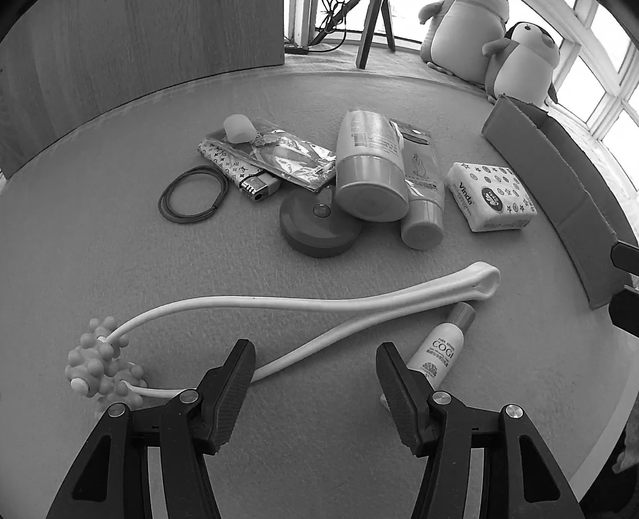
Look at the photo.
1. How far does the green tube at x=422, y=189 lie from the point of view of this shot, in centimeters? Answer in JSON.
{"result_cm": 16.2}
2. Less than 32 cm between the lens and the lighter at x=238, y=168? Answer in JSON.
{"result": true}
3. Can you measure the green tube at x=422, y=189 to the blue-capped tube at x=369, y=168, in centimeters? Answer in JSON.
{"result_cm": 4.7}
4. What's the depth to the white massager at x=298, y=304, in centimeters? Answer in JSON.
{"result_cm": 12.2}
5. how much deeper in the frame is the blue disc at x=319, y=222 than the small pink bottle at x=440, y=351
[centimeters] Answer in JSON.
{"result_cm": 3.5}
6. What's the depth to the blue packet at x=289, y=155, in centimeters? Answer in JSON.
{"result_cm": 17.6}
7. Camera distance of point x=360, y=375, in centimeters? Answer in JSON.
{"result_cm": 12.3}
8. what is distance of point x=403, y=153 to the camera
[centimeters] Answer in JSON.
{"result_cm": 19.1}
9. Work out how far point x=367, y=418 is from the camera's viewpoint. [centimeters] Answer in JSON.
{"result_cm": 11.2}
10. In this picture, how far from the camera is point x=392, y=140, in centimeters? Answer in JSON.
{"result_cm": 17.0}
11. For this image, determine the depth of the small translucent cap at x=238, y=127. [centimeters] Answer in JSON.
{"result_cm": 17.0}
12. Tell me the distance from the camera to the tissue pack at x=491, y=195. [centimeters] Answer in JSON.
{"result_cm": 16.0}
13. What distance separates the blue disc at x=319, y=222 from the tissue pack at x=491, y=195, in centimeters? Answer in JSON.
{"result_cm": 13.0}
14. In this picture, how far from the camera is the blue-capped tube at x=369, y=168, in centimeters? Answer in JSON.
{"result_cm": 13.8}
